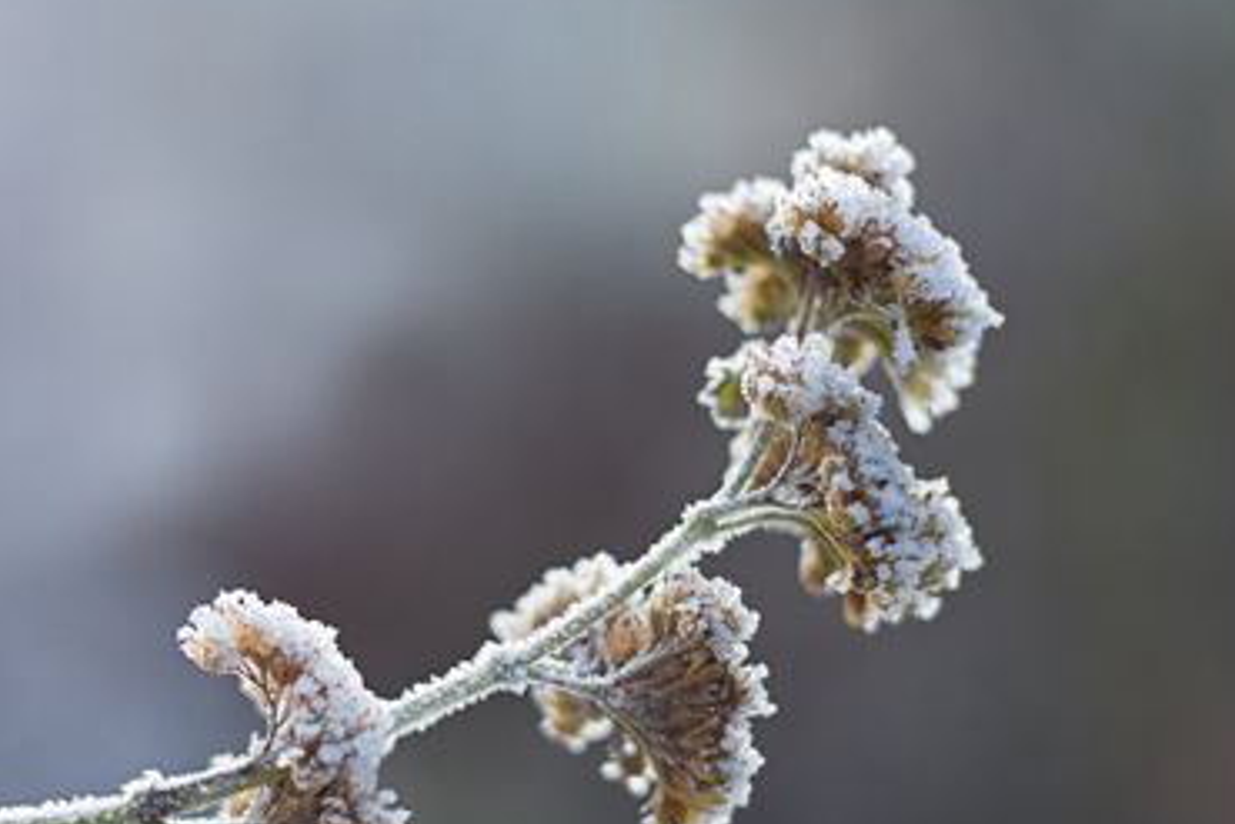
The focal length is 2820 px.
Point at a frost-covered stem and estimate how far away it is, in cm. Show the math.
Location: (572, 622)
Edges: (395, 732), (749, 502)
Size in the image = sqrt((749 - 395)^2 + (732 - 502)^2) = 422 px
Real size: about 2.3 cm
Depth = focal length * real size / size in the image = 2820 * 2.3 / 422 = 15.4 cm
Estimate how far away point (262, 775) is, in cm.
14.3
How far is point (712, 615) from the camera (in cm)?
15.4
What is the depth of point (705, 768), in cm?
15.5
